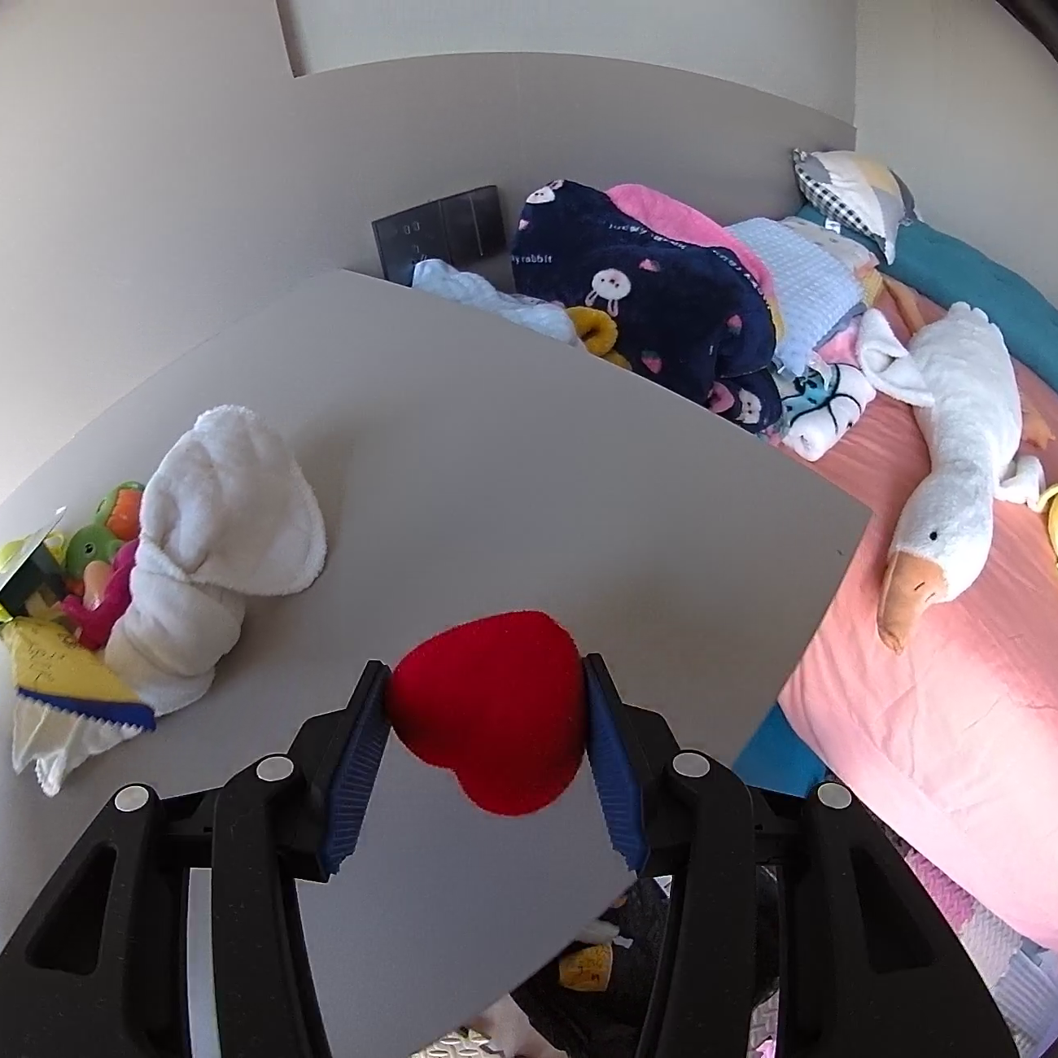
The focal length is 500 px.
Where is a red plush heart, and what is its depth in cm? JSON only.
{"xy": [486, 699], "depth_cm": 10.4}
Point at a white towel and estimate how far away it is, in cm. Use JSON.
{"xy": [233, 526], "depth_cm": 17.6}
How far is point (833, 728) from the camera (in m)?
0.616
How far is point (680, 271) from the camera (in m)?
0.384
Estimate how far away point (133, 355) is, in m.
0.339
